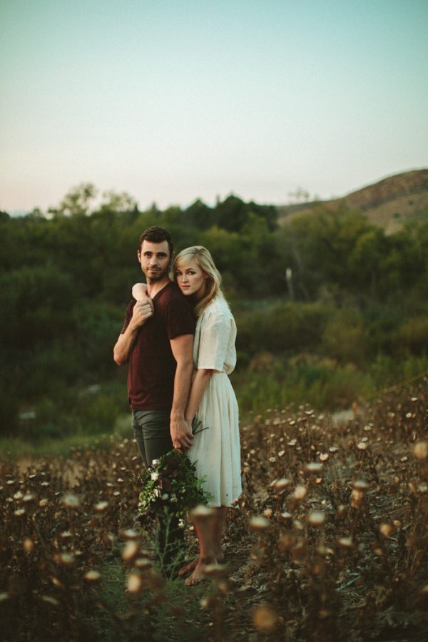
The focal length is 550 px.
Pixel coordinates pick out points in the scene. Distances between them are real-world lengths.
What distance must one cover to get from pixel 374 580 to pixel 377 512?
3.47ft

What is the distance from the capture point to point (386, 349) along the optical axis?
50.9 feet

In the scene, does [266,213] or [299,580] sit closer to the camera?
[299,580]

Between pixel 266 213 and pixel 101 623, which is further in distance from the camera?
pixel 266 213

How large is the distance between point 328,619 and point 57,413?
12.9m

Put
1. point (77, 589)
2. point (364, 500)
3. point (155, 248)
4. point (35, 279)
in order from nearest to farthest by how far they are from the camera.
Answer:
point (77, 589)
point (364, 500)
point (155, 248)
point (35, 279)

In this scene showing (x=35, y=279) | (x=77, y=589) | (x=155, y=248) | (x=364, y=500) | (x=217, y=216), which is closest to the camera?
(x=77, y=589)

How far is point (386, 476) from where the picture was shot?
430cm

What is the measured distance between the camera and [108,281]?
27.4m

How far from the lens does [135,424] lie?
10.9 feet

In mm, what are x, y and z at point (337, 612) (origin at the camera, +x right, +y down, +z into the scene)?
(483, 1137, 2139)

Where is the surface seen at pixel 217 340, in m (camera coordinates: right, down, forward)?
(0.02, 0.11, 3.08)

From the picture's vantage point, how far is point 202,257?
325 centimetres

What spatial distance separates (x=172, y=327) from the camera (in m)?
3.04

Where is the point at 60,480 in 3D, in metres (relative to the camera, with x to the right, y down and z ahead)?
(-1.37, 1.43, 4.90)

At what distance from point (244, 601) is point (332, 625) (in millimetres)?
1069

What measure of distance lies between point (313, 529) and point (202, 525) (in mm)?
609

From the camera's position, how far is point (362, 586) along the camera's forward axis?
8.82 feet

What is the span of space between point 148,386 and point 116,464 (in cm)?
235

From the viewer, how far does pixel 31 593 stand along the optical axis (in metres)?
2.49

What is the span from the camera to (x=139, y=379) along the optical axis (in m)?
3.20

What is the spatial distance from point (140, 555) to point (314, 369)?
11.1 m

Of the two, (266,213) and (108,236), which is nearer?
(108,236)
